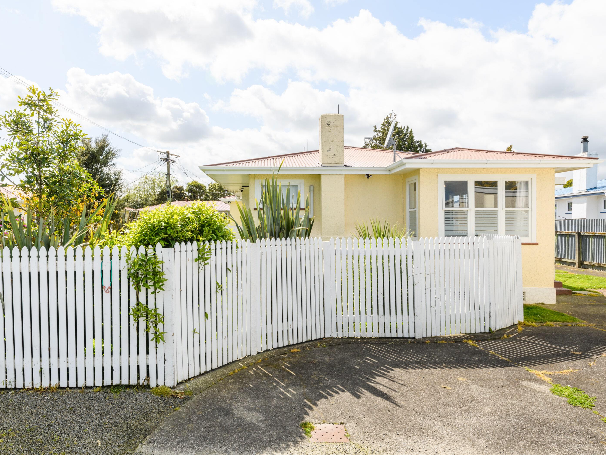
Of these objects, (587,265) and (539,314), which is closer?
(539,314)

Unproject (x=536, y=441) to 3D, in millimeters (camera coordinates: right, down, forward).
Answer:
(2076, 1897, 3132)

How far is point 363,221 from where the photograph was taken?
33.0ft

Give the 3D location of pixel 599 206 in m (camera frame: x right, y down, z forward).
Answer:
(18.98, -1.37, 22.60)

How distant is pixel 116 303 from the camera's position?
4.15 metres

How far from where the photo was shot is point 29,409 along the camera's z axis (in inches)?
143

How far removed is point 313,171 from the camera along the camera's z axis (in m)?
9.40

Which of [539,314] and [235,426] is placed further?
[539,314]

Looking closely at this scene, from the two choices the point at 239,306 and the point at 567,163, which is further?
the point at 567,163

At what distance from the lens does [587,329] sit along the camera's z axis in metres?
6.73

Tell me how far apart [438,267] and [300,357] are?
111 inches

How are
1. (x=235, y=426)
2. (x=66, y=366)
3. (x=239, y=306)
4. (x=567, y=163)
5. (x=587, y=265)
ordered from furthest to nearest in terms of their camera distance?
(x=587, y=265), (x=567, y=163), (x=239, y=306), (x=66, y=366), (x=235, y=426)

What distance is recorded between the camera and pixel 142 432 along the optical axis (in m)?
3.28

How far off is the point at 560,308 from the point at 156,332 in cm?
896

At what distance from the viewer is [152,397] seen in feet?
12.9

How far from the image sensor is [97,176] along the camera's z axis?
19081 mm

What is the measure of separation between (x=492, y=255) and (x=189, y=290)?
210 inches

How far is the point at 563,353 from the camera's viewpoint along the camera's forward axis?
5433 millimetres

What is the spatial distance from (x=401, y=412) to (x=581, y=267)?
1712 cm

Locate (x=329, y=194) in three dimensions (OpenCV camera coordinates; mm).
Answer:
(715, -902, 9537)

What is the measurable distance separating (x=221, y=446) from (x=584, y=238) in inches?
735

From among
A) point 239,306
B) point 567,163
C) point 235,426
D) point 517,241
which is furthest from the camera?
point 567,163

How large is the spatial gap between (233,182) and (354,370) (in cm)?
779
